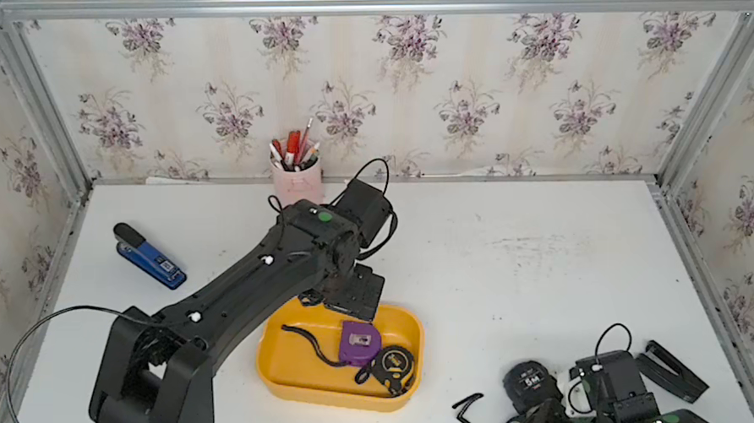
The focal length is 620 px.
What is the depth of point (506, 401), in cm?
93.2
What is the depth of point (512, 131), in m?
1.20
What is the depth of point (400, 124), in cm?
117.4
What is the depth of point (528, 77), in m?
1.11
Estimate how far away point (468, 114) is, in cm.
117.6
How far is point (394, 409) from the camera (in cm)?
91.9
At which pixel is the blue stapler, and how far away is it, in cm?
(136, 250), 108.2 cm
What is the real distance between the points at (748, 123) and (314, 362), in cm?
83.2
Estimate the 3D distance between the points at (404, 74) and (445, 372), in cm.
52.5
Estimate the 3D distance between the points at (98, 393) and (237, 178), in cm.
76.6
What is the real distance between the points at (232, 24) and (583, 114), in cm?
66.3
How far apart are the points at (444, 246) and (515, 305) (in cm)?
16.5
